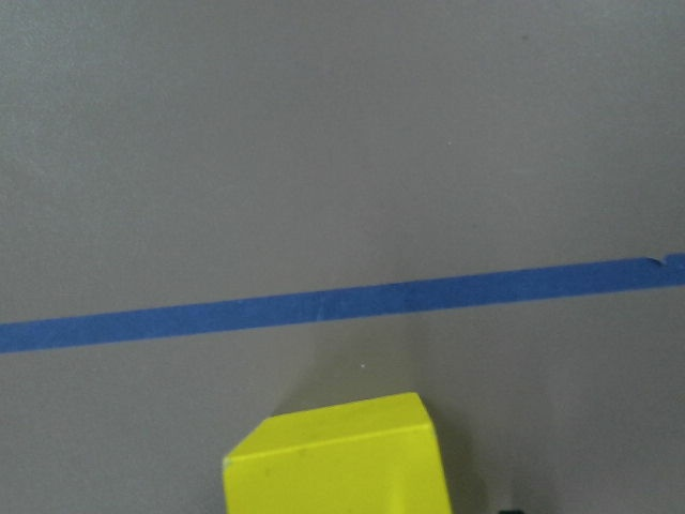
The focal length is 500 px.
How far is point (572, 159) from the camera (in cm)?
16.3
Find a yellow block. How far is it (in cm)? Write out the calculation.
Position in the image: (360, 457)
Endpoints: (230, 453), (439, 453)
Span in pixels = 439 - 230 = 209 px
True span ≈ 5.1 cm
Distance from the camera = focal length · true span / span in pixels = 500 · 5.1 / 209 = 12.2 cm
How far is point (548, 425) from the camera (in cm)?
15.6
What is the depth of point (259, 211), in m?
0.17
